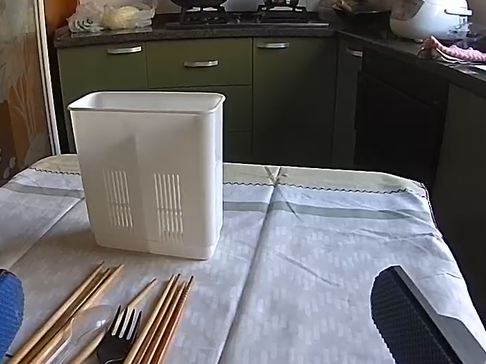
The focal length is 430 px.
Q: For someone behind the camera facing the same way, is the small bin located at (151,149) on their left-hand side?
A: Yes.
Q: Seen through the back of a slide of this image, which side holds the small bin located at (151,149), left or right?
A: Right.
